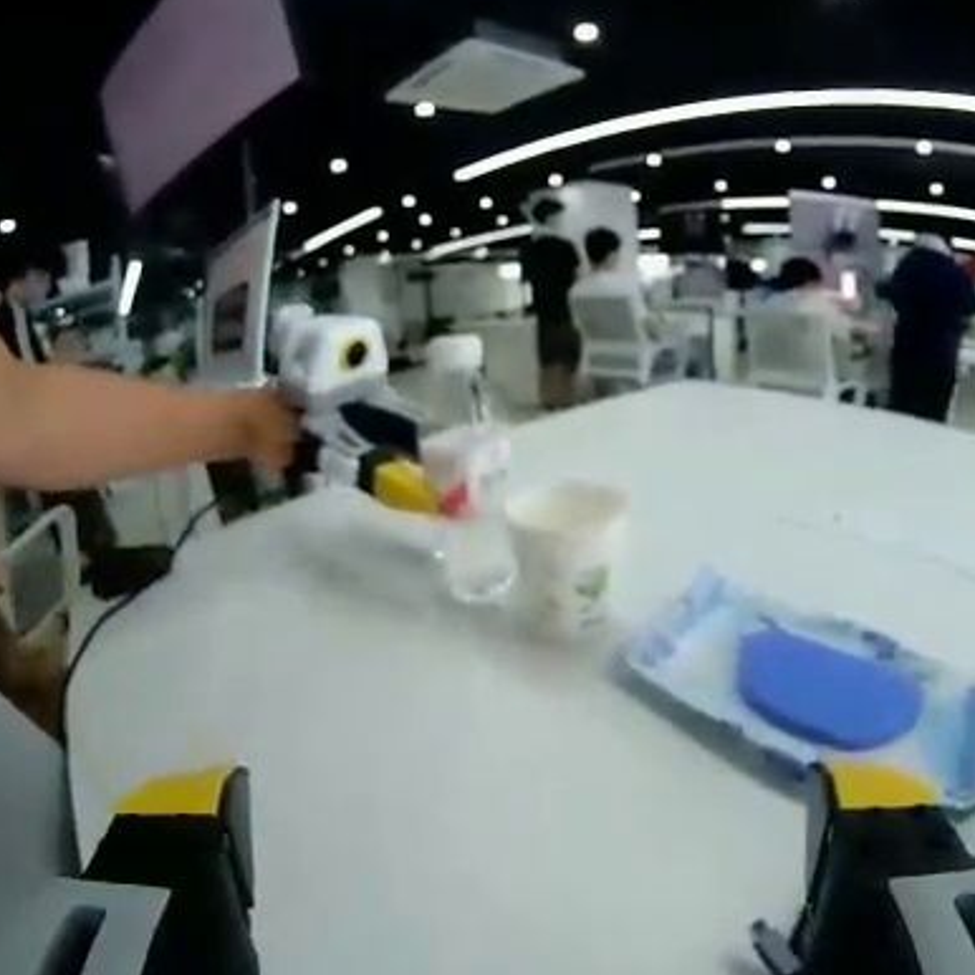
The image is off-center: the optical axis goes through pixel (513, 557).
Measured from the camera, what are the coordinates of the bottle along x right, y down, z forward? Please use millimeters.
-33, -55, 324
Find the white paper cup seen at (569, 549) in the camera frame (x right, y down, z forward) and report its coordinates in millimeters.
25, 5, 282
